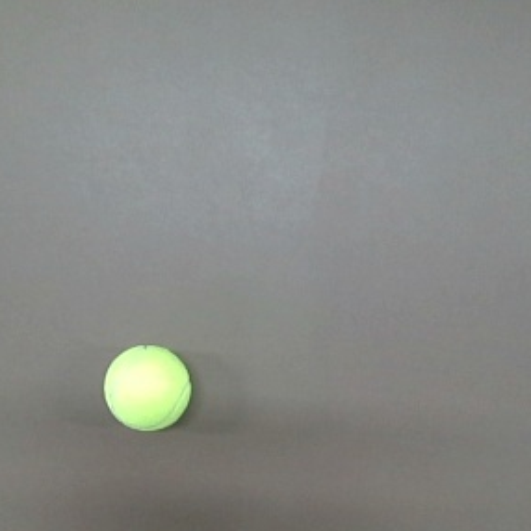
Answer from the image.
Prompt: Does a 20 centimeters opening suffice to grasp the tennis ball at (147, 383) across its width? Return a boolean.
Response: true

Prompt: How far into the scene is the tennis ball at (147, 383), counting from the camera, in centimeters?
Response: Maybe 53.2 centimeters.

